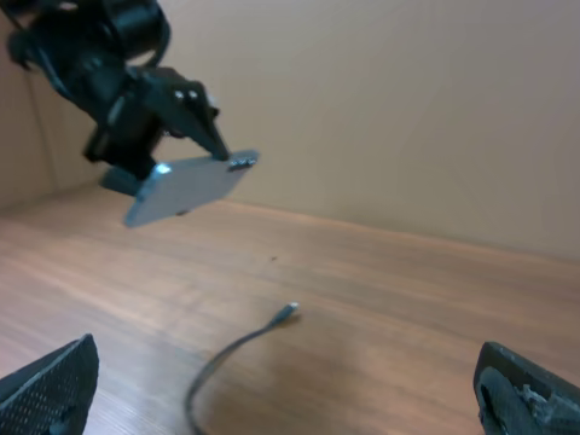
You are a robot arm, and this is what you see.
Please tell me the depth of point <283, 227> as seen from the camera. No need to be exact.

69 cm

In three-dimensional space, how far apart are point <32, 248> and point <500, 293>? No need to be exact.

71 cm

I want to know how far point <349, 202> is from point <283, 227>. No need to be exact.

12 cm

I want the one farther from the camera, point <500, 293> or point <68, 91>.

point <500, 293>

